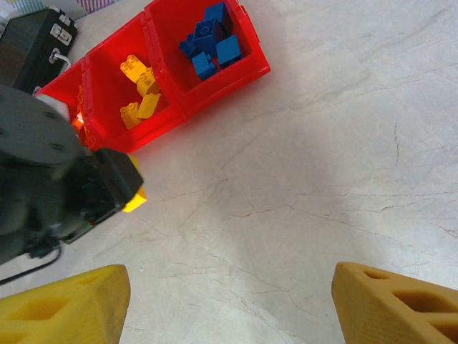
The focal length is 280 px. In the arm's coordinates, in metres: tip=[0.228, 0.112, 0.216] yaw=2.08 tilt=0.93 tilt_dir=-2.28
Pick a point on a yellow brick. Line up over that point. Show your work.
Yellow brick: pixel (132, 67)
Spot straight below the gripper: (320, 284)
Error right in the picture: about -0.239 m
Error up in the picture: about 0.319 m
Picture right, in the arm's axes = (cos(yaw), sin(yaw)) = (cos(2.08), sin(2.08)) = (-0.487, 0.873)
Picture up, in the arm's axes = (-sin(yaw), cos(yaw)) = (-0.873, -0.487)
Move = error right * picture right + error up * picture up = -0.239 * (-0.487, 0.873) + 0.319 * (-0.873, -0.487) = (-0.162, -0.364) m
New position = tip + move = (0.228, 0.112) + (-0.162, -0.364) = (0.066, -0.252) m
Distance to move = sqrt((-0.162)^2 + (-0.364)^2) = 0.398 m
Lined up before moving (within 0.02 m)? 0.398 >= 0.02, so no
